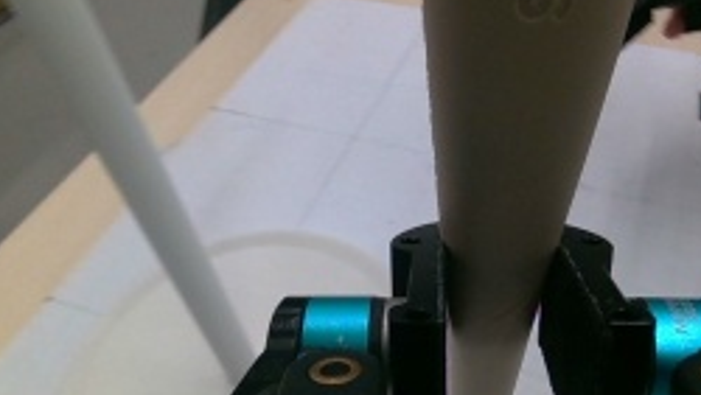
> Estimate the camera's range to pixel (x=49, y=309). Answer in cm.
Around 42 cm.
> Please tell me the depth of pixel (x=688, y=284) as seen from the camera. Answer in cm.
Around 36 cm.
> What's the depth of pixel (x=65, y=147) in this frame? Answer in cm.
Around 160 cm.
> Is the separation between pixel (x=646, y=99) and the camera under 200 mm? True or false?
False.
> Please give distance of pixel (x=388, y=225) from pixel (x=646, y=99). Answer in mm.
Around 248 mm.
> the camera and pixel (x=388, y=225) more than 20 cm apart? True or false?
True.
